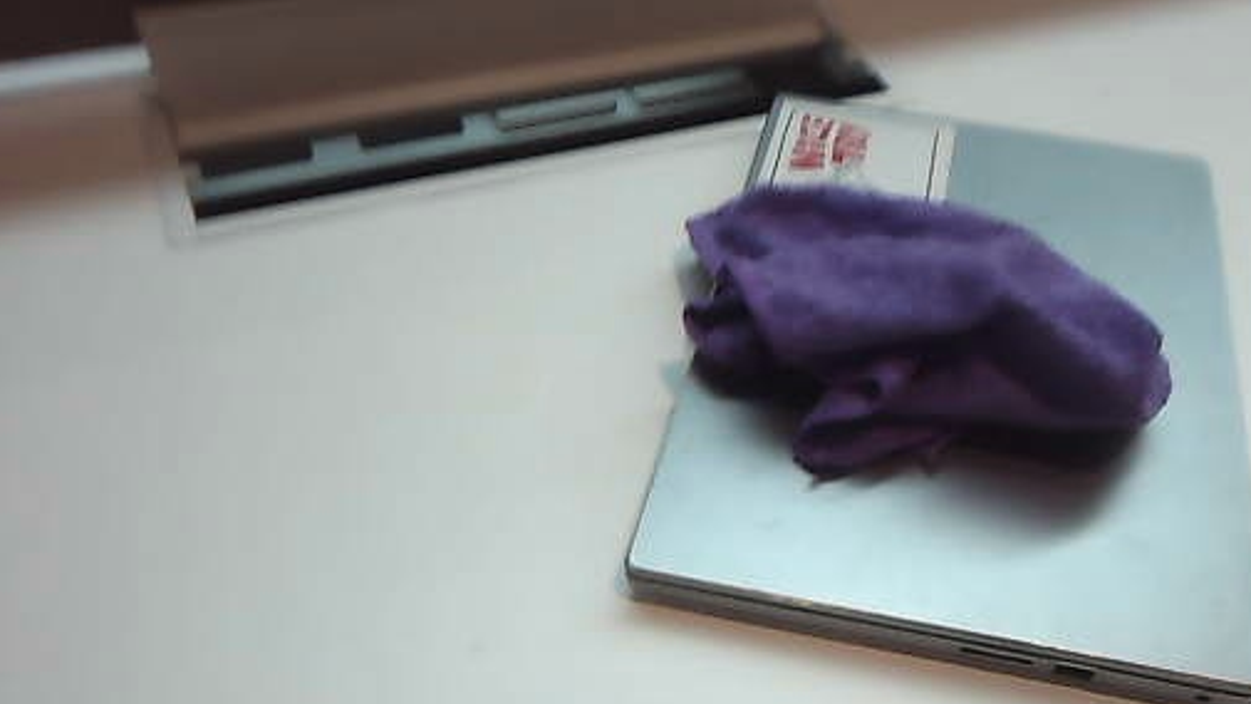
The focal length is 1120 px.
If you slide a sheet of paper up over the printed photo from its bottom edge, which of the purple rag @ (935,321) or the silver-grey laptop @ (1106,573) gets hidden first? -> the silver-grey laptop
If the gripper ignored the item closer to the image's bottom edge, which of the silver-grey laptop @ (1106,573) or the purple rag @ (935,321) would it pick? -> the purple rag
